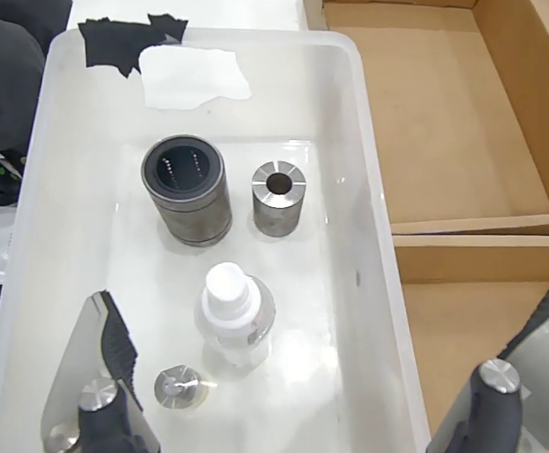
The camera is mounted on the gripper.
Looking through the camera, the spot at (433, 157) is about 0.33 metres away.
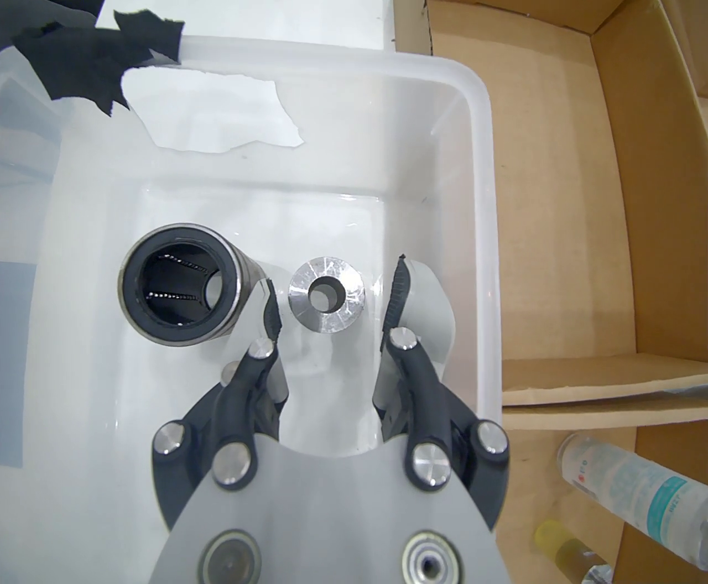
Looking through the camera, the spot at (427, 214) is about 0.13 metres away.
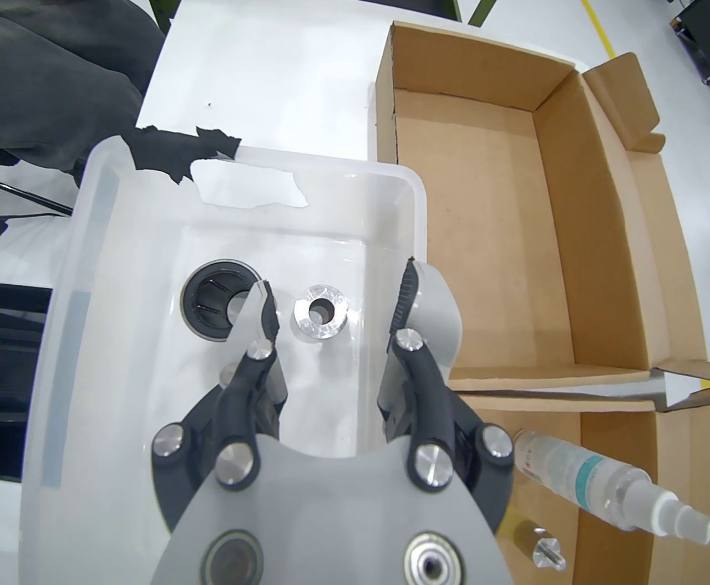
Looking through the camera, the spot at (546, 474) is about 0.19 metres away.
